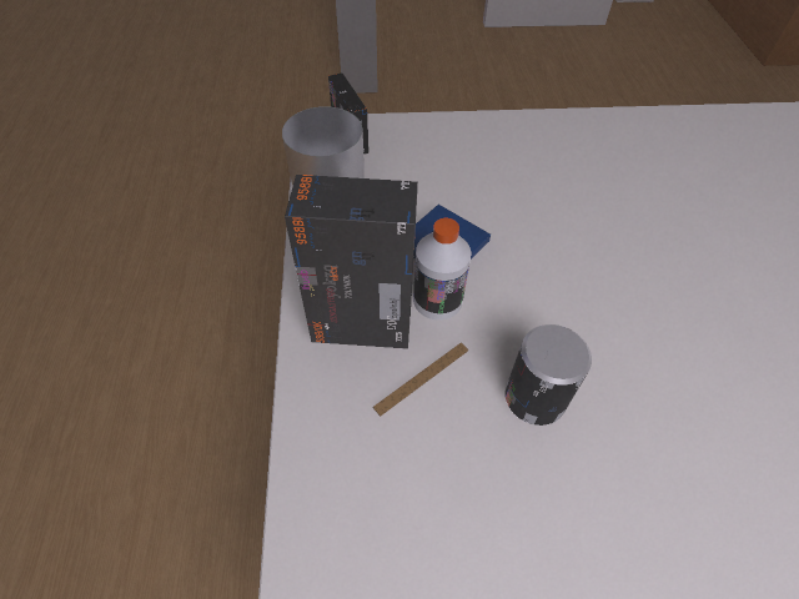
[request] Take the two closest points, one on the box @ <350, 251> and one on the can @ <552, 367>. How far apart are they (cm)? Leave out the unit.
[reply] 13.1
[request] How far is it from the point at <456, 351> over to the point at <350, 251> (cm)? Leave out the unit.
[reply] 21.9
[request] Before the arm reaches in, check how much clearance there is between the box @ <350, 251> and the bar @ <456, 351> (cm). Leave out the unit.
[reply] 3.7
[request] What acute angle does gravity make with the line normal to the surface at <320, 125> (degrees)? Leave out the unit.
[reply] 89
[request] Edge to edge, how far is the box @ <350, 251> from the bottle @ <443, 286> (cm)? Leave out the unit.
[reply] 0.8
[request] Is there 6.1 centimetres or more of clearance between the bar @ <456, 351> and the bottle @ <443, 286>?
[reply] No.
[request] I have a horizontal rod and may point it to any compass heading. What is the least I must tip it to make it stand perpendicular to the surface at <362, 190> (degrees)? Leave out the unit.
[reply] 90
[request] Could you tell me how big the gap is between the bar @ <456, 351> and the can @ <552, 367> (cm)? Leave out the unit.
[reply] 6.4
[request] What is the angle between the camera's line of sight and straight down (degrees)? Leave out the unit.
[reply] 37
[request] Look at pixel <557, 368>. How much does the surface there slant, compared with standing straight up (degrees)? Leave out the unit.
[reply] 90
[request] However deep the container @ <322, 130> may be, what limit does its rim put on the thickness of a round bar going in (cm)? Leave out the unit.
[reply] 11.8
